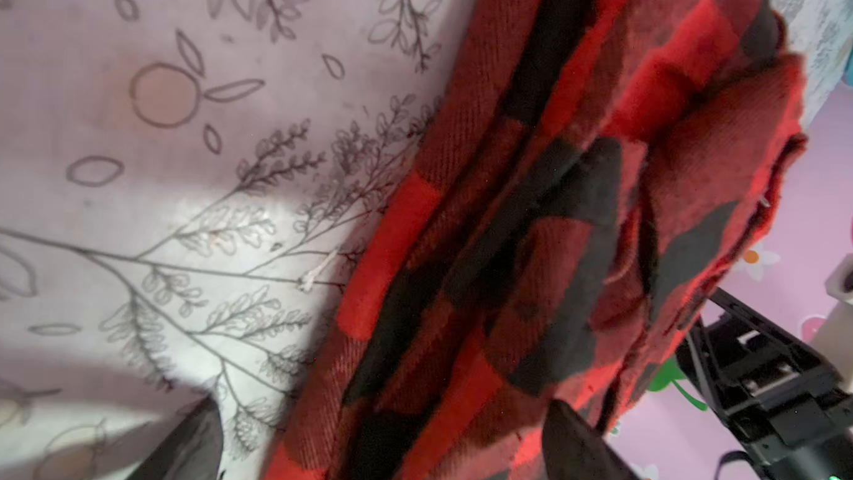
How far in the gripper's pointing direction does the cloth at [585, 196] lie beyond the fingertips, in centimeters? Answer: 0.7 cm
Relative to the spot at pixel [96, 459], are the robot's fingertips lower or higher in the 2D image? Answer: Higher
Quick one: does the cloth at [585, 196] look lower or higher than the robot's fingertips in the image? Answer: Higher
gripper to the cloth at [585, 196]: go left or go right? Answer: Right
